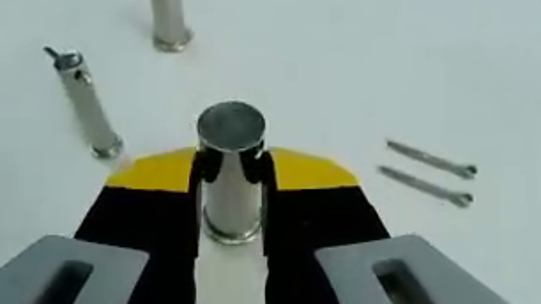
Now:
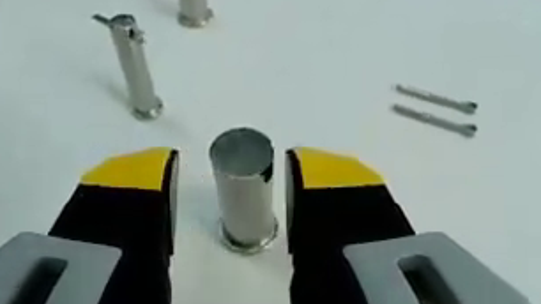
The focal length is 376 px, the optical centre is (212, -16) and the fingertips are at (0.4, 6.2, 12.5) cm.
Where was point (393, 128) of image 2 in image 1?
[381, 187]
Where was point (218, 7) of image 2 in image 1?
[198, 29]
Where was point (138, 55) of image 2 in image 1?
[88, 96]
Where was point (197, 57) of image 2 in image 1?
[170, 85]
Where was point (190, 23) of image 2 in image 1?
[165, 47]
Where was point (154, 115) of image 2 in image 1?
[113, 154]
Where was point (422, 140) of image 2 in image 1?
[412, 206]
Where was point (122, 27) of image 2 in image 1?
[68, 68]
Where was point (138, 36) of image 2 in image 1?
[86, 78]
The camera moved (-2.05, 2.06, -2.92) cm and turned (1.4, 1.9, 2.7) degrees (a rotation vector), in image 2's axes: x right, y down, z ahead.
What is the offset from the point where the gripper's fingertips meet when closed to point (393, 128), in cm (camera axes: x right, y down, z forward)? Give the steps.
Same point in image 1: (381, 187)
Lens distortion: too large to triangulate
Estimated depth ≈ 17.2 cm
Right of the camera ≈ 9.6 cm
Down from the camera ≈ 7.6 cm
Offset = (right, down, depth) − fingertips = (9.6, 7.6, 17.2) − (0.4, 6.2, 12.5) = (9.2, 1.4, 4.7) cm
Between the fingers? no
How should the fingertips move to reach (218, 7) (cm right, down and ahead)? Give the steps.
Same point in image 1: (198, 29)
Lens distortion: small
Corrected for the turn = (198, 29) rotated by (-1.4, -1.9, -2.7) degrees = (188, 39)
Shift in y = 39 − 7 = 32 px
Pixels from centre = 39 − (-16) = 55 px
Depth = (focal length × move down − pixels from centre × move ahead) / shift = (376 × 2.06 − 55 × (-2.92)) / 32 = (774.56 − (-160.6)) / 32 = 935.16 / 32 = 29.2 cm
Right of the camera = (x − centre x) × depth / focal length = (218 − 212) × 29.2 / 376 = 0.5 cm
Down from the camera = (y − centre y) × depth / focal length = (7 − (-16)) × 29.2 / 376 = 1.8 cm
Offset = (right, down, depth) − fingertips = (0.5, 1.8, 29.2) − (0.4, 6.2, 12.5) = (0.1, -4.4, 16.7) cm
Between the fingers? no
